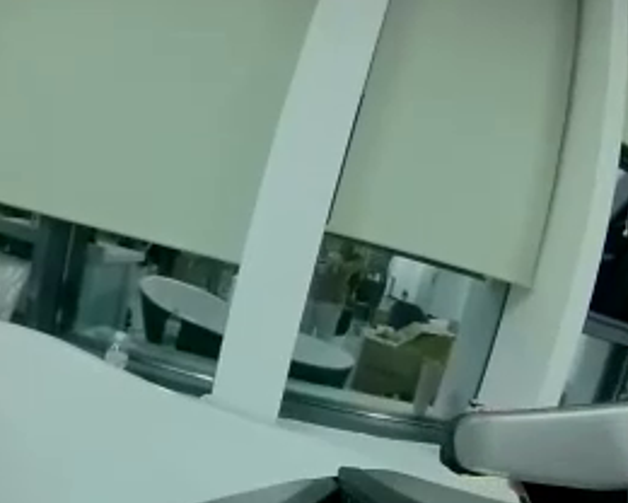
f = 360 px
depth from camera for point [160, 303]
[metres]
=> 1.374 metres
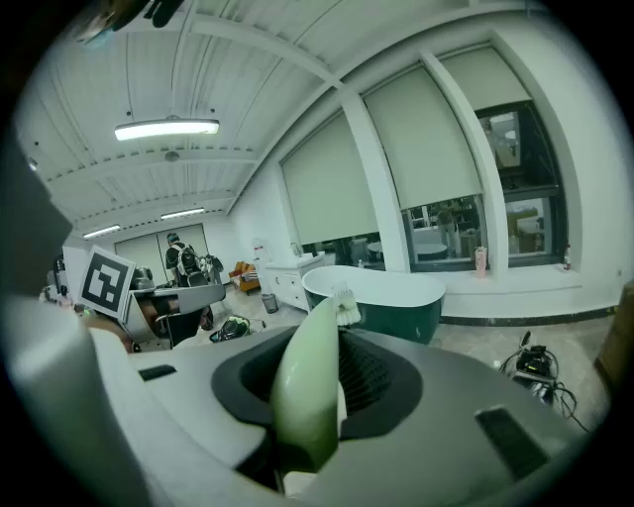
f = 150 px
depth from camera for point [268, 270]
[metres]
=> 2.290 metres
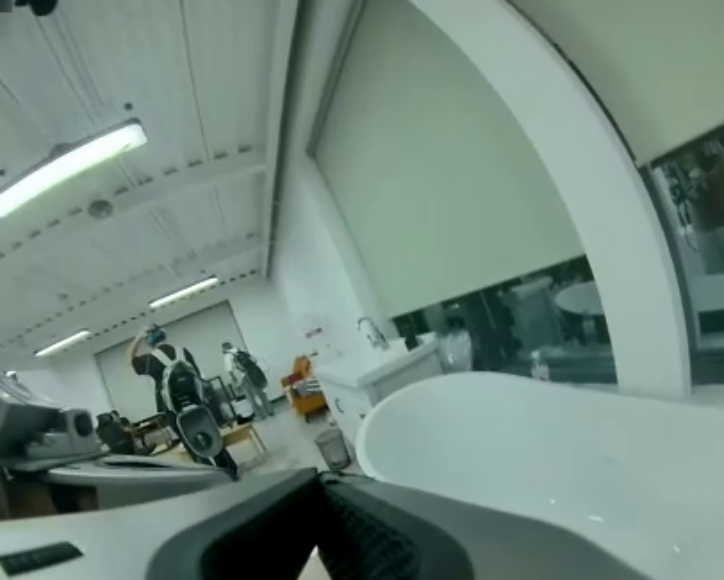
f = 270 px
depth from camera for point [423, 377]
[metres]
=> 1.306 metres
